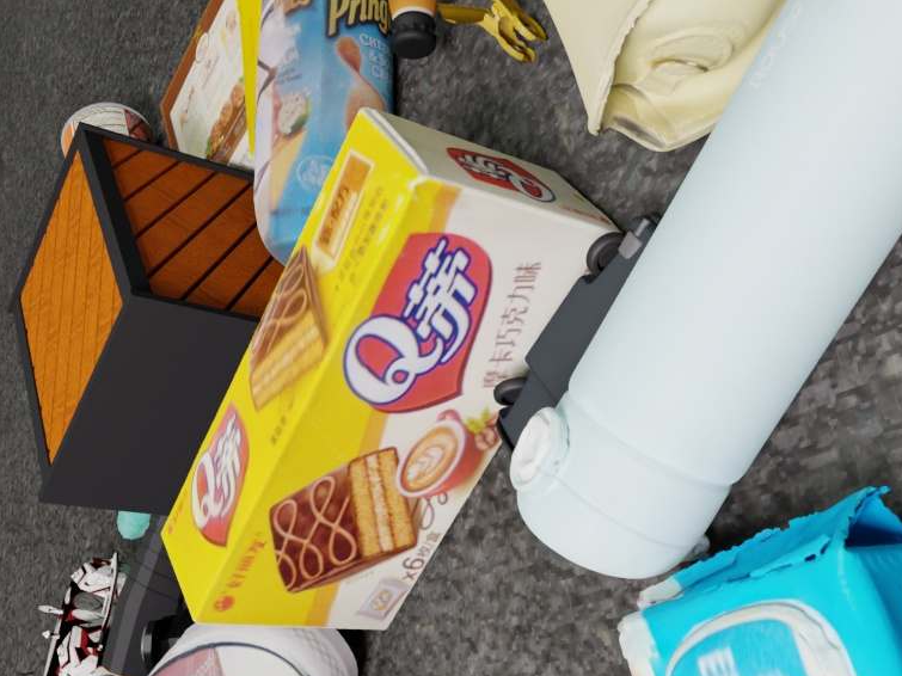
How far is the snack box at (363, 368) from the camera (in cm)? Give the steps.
Edge pixels: (498, 151), (261, 625)
Physical size ≈ 23.4 cm
Size in the image = √((498 − 261)² + (625 − 151)²) = 530 px
Focal length ≈ 1100 px
Distance from the camera = focal length × physical size / size in the image = 1100 × 23.4 / 530 = 48.6 cm
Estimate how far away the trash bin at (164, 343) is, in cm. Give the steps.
Edge pixels: (194, 157), (63, 505)
Physical size ≈ 21.9 cm
Size in the image = √((194 − 63)² + (505 − 157)²) = 372 px
Distance from the camera = focal length × physical size / size in the image = 1100 × 21.9 / 372 = 64.8 cm
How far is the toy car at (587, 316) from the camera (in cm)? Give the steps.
Edge pixels: (657, 214), (502, 442)
Physical size ≈ 10.7 cm
Size in the image = √((657 − 502)² + (442 − 214)²) = 276 px
Distance from the camera = focal length × physical size / size in the image = 1100 × 10.7 / 276 = 42.6 cm
